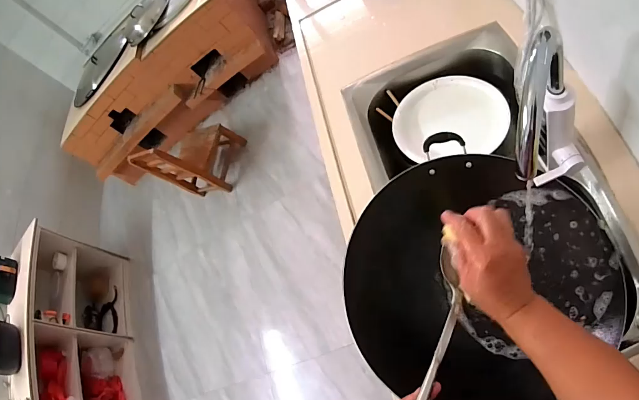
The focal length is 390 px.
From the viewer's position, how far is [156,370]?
6.454ft

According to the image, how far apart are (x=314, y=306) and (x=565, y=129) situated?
3.834 ft

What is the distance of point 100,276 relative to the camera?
2.060m

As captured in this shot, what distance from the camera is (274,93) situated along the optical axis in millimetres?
2187

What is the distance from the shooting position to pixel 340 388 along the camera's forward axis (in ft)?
4.241

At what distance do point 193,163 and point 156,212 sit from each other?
57.6 centimetres

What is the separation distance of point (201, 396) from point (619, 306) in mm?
1921

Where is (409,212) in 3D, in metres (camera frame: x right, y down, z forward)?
(0.144, 0.019, 0.607)

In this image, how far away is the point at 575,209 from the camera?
555mm

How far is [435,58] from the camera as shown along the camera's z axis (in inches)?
30.87

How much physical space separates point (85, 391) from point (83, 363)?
169mm

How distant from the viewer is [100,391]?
71.87 inches

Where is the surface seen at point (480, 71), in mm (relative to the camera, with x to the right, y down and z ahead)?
(326, -286, 736)

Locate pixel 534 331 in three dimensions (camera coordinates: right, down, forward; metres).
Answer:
(0.241, 0.146, 0.368)

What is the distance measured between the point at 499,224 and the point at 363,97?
50.9 cm

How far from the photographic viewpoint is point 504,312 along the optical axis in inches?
15.41

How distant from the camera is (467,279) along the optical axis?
1.411 feet
